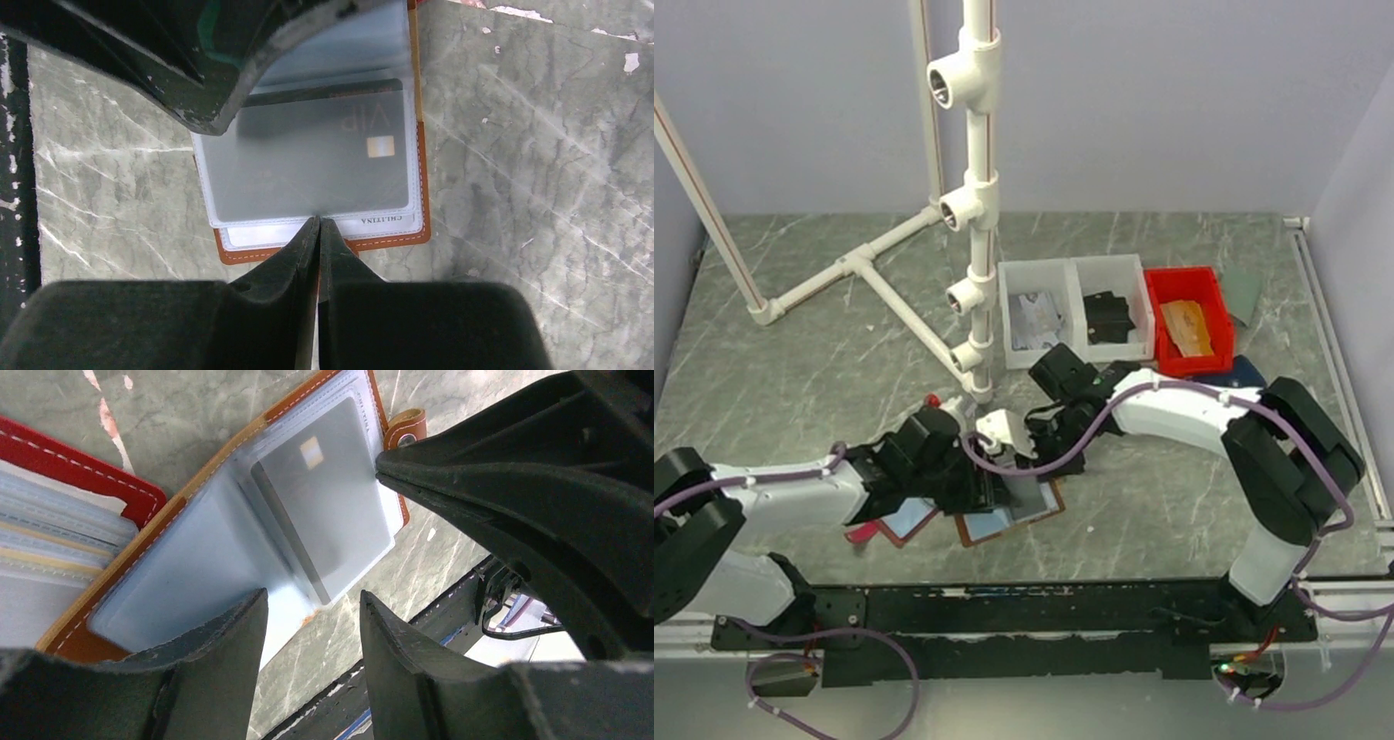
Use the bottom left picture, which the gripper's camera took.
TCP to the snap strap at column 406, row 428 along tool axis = 2.7 inches
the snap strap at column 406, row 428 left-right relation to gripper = Right
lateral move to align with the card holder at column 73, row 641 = Left 2.3 inches
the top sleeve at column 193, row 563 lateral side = Left
